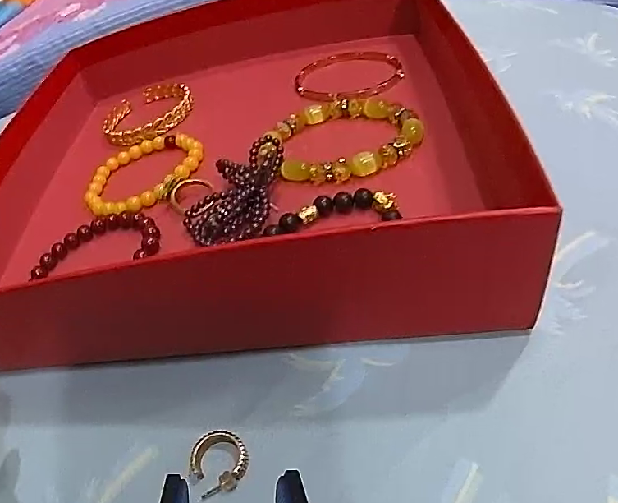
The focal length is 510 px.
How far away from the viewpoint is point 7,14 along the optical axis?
58.7 cm

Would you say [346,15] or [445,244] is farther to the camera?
[346,15]

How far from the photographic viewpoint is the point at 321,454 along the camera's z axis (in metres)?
0.138

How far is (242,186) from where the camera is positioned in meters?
0.215

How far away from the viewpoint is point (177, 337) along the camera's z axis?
0.523 feet

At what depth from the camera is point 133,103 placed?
12.90 inches

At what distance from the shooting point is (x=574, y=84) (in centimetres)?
24.8

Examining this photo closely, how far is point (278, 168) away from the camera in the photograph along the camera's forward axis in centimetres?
22.5

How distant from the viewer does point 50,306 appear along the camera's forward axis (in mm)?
147

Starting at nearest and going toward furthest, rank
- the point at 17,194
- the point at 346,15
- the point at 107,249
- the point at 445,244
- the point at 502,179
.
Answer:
1. the point at 445,244
2. the point at 502,179
3. the point at 107,249
4. the point at 17,194
5. the point at 346,15

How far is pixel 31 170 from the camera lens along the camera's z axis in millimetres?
265

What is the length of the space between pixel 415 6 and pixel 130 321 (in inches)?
10.35

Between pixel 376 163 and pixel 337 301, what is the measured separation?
0.089 m

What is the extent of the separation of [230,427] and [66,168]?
21.5 centimetres

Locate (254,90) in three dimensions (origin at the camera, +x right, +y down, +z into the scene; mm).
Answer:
(-30, -97, 295)

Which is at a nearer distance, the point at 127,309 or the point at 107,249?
the point at 127,309

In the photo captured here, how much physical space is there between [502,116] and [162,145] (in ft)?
0.597

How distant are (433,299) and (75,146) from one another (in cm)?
26.3

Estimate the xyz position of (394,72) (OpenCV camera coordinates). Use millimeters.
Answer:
(51, -104, 280)

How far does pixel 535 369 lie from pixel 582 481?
3.7 cm

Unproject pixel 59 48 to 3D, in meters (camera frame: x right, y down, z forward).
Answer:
(-0.226, -0.208, 0.424)

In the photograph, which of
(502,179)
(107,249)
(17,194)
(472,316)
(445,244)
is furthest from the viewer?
(17,194)

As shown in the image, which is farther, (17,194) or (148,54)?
(148,54)
